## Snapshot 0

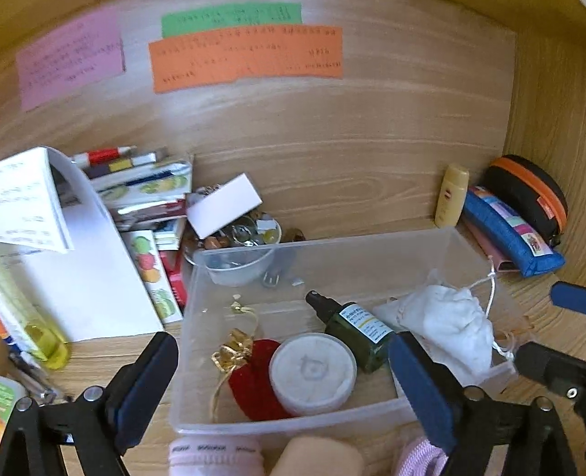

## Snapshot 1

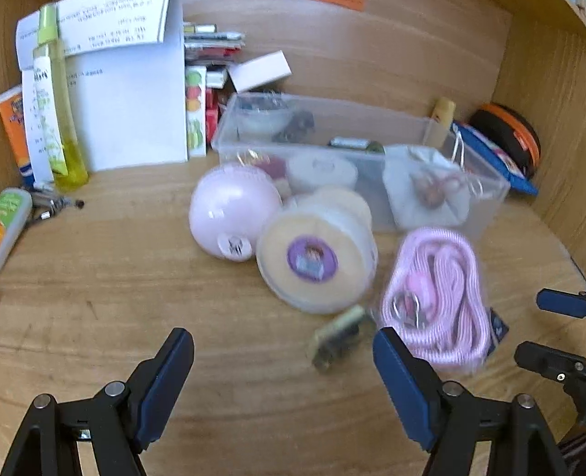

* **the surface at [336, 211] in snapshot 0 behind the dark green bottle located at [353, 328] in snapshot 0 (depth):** 17.3 centimeters.
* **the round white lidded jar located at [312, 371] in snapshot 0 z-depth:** 18.5 centimeters.
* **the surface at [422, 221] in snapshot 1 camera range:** 23.2 centimeters.
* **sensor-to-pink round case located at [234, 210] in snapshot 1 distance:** 16.1 centimeters.
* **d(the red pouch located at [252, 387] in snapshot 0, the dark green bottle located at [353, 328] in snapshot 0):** 8.9 centimeters.
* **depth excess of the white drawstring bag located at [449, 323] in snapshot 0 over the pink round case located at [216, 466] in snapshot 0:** 5.3 centimeters.
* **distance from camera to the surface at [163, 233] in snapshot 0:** 22.5 centimeters.
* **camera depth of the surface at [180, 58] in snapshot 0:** 23.1 centimeters.
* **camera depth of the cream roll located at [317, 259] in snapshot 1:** 15.1 centimeters.
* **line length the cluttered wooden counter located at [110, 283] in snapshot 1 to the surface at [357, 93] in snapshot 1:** 42.6 centimeters.
